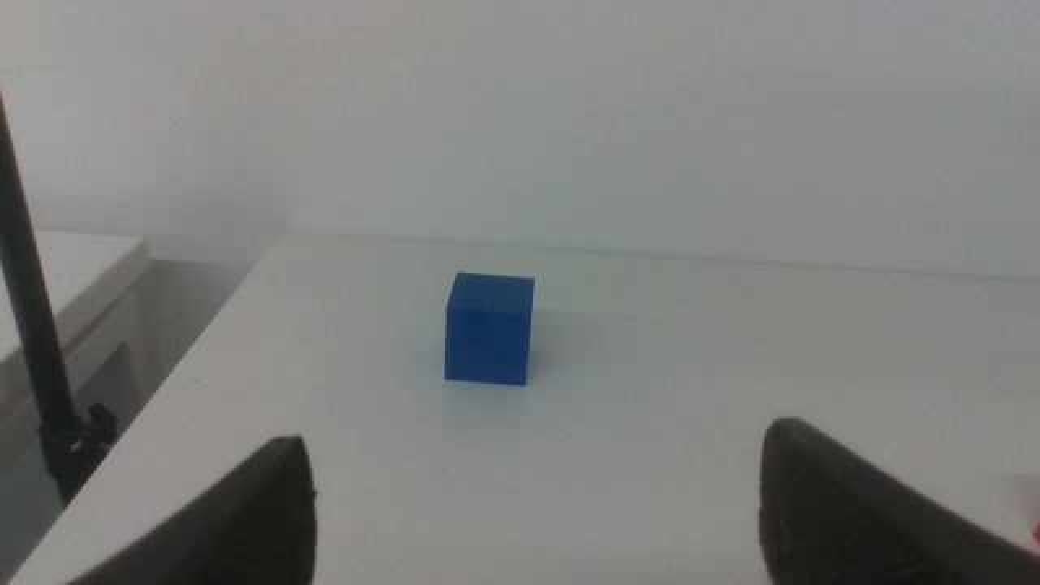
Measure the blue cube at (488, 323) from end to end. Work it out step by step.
Actual size ~ 6.7 cm
Endpoints: (484, 380), (492, 275)
Size in pixels = sqrt((492 - 484)**2 + (380 - 275)**2) = 105 px
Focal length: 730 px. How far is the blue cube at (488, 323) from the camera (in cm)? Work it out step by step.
Depth = focal length * actual size / size in pixels = 730 * 6.7 / 105 = 46.6 cm
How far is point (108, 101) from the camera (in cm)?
59.9
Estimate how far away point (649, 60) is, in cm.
57.0
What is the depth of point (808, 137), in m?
0.59
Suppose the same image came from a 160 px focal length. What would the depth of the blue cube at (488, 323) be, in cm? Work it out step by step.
Depth = focal length * actual size / size in pixels = 160 * 6.7 / 105 = 10.2 cm
